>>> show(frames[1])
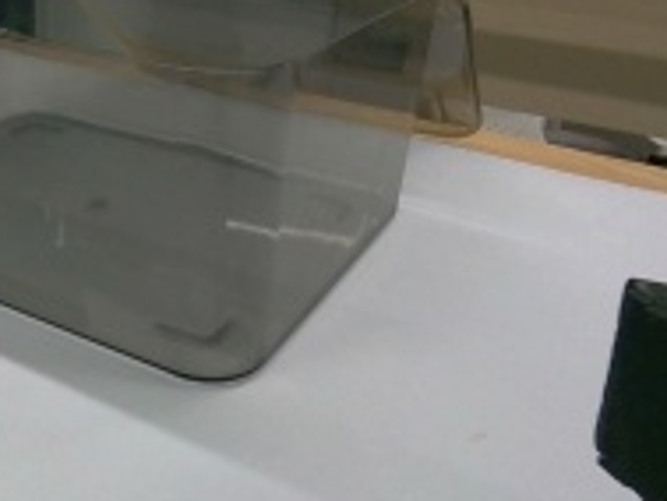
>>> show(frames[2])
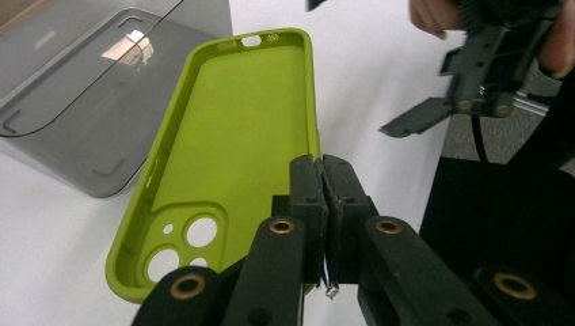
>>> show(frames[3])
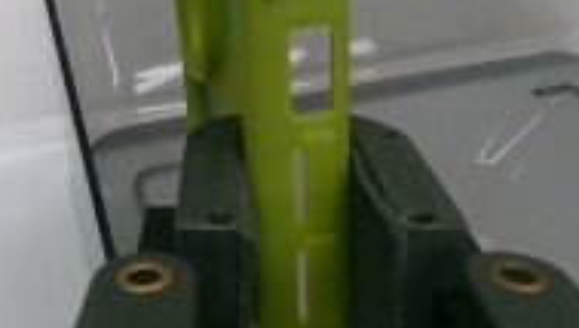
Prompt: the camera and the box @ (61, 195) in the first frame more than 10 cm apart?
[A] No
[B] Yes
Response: B

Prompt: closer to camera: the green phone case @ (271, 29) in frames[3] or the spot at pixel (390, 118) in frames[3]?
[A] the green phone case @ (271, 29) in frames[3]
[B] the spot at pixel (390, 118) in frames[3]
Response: A

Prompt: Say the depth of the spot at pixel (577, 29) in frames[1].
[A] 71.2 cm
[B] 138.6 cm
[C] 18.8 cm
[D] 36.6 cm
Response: B

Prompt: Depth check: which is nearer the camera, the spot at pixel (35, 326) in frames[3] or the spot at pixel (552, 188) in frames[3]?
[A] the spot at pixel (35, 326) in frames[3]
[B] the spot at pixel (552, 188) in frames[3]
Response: A

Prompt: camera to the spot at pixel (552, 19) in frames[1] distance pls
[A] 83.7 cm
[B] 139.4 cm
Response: B

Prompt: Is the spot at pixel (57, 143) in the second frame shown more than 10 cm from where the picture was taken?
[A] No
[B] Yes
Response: B

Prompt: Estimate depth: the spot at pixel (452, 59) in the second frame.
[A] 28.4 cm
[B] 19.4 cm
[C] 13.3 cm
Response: B

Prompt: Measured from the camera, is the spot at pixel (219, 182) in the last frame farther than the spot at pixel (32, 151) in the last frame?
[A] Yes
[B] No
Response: B

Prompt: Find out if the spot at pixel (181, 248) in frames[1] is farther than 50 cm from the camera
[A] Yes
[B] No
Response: B

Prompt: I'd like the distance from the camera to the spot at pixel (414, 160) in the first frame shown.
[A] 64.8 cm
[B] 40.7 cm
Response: B

